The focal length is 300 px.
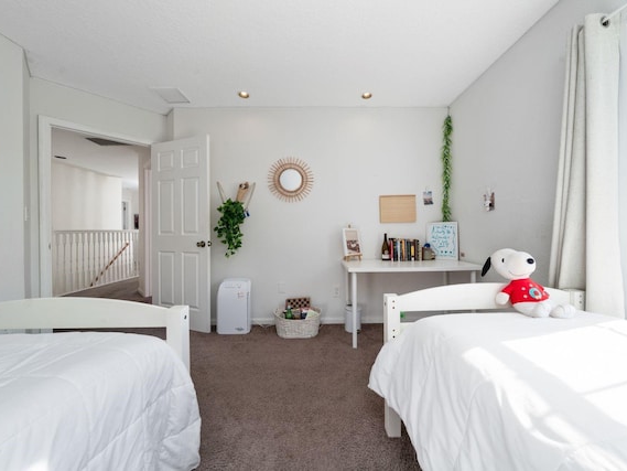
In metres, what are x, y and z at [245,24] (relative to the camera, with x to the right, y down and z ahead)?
(-0.44, -1.36, 1.97)

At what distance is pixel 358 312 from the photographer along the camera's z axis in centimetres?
305

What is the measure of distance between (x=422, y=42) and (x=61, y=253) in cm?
602

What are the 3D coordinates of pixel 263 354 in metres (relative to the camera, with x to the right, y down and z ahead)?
(-0.40, 0.96, 2.48)

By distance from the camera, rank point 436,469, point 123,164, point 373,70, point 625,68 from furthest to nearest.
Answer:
point 123,164
point 373,70
point 625,68
point 436,469

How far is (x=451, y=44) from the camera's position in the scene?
2.14 meters

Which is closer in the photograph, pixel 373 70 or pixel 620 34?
pixel 620 34

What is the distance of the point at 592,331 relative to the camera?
93 cm

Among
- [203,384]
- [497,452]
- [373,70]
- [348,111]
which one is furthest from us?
[348,111]

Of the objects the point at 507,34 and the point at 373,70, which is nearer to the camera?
the point at 507,34

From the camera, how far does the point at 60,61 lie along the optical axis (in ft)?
8.05

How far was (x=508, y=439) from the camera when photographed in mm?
572

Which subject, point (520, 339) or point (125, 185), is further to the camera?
point (125, 185)

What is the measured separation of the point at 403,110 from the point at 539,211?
5.95 ft

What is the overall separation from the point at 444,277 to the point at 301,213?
5.39 ft

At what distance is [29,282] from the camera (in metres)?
2.53

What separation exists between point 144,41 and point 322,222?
2079 mm

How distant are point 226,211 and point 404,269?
178 centimetres

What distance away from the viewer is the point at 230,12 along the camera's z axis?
6.10 ft

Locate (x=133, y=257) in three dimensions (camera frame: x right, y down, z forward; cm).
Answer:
(-422, 52, 727)

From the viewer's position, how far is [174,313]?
112cm

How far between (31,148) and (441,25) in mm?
3364

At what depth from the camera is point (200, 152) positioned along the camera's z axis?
121 inches
